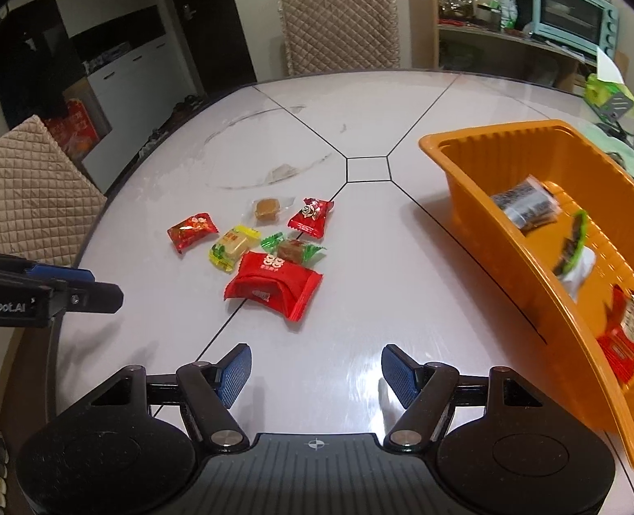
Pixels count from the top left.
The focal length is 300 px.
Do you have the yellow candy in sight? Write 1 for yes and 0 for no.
1
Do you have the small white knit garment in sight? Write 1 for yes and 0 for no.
0
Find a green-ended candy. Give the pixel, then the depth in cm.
(293, 251), 23.0 cm
